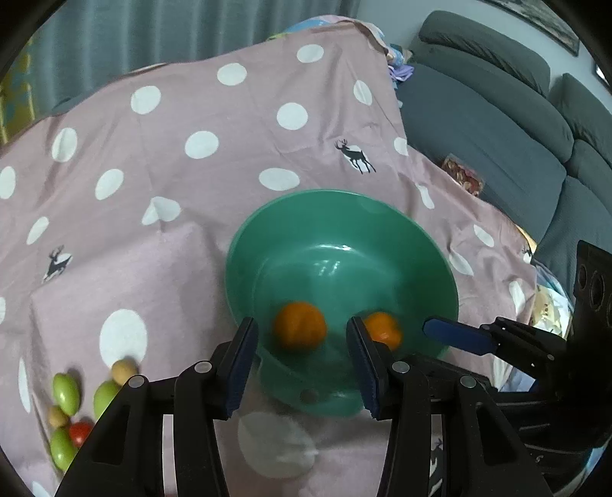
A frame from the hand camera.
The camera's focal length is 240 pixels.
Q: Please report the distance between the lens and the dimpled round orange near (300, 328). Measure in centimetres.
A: 18.8 cm.
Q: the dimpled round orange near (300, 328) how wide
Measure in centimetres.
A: 4.6 cm.
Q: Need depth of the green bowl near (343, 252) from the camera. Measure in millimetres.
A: 282 mm.
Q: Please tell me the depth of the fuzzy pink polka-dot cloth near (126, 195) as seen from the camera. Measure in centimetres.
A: 30.4 cm.
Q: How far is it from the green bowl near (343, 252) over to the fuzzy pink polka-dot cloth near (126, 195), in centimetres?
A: 36.2 cm.
